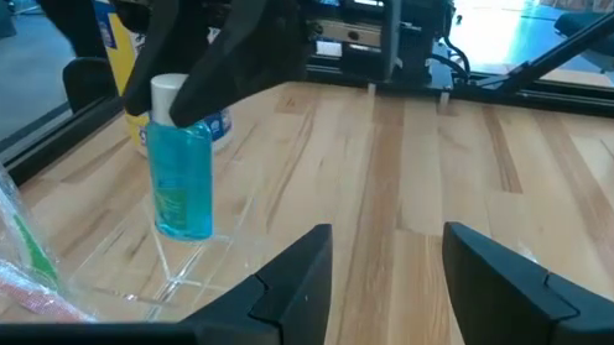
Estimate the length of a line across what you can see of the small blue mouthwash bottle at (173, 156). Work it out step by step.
True size ≈ 3.0 cm
Edges: (149, 157), (212, 156)
Size in the image = √((212 - 149)² + (157 - 156)²) = 63 px
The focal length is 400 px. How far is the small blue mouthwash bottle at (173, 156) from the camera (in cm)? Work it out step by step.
Depth = focal length × true size / size in the image = 400 × 3.0 / 63 = 19.0 cm
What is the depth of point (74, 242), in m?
0.330
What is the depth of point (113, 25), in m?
0.345
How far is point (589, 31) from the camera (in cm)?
53.2
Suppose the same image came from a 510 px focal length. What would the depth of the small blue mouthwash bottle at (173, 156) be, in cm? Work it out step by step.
Depth = focal length × true size / size in the image = 510 × 3.0 / 63 = 24.3 cm
